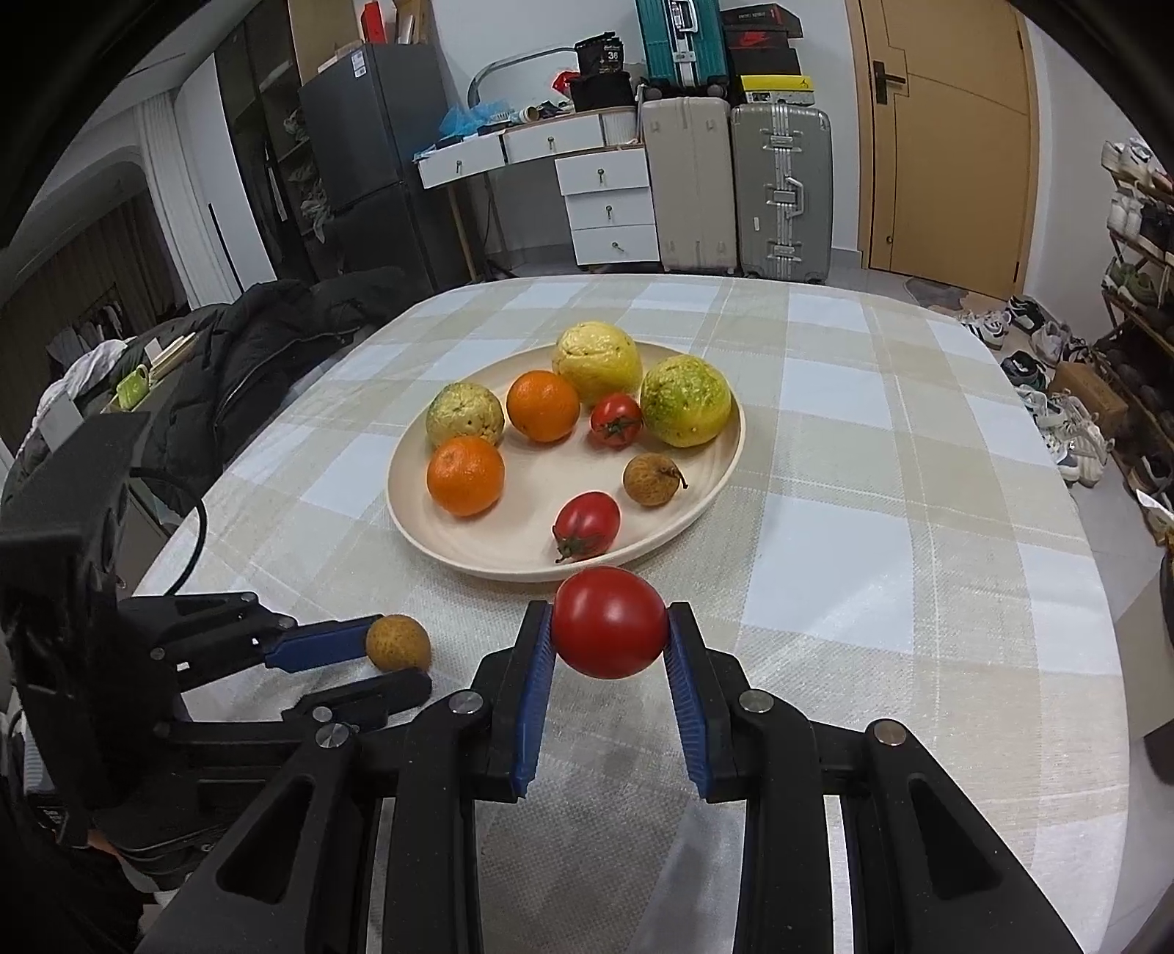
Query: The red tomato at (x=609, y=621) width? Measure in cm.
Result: 2.9
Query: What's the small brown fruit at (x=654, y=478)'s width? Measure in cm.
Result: 2.5
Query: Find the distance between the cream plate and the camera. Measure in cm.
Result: 21.3
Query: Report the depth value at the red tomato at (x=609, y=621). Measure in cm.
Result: 10.5
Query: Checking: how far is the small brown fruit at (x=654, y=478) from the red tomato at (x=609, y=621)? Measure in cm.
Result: 10.6
